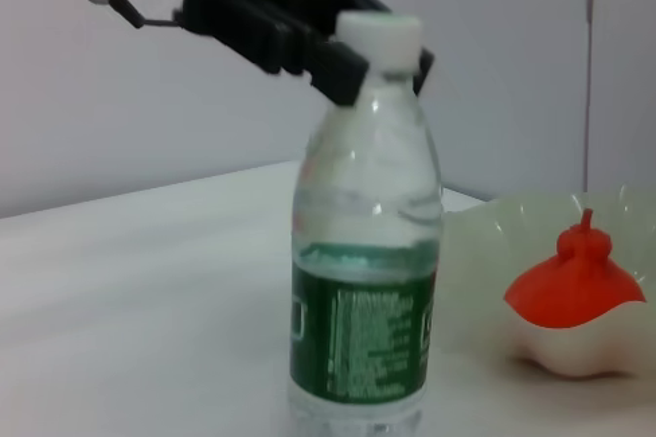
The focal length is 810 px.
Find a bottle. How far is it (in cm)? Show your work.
Position in the image: (369, 192)
Edges: (294, 246), (439, 250)
Apparent size = sqrt((439 - 294)^2 + (250 - 246)^2) = 145 px
Real size: about 6.0 cm
Distance from the camera = focal length * real size / apparent size = 810 * 6.0 / 145 = 33.5 cm
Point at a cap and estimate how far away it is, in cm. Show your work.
Position in the image: (386, 38)
Edges: (338, 39), (421, 44)
Apparent size = sqrt((421 - 338)^2 + (44 - 39)^2) = 83 px
Real size: about 3.2 cm
Distance from the camera = focal length * real size / apparent size = 810 * 3.2 / 83 = 31.2 cm
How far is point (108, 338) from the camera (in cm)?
54.0
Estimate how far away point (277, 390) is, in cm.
45.9
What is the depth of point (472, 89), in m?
0.747
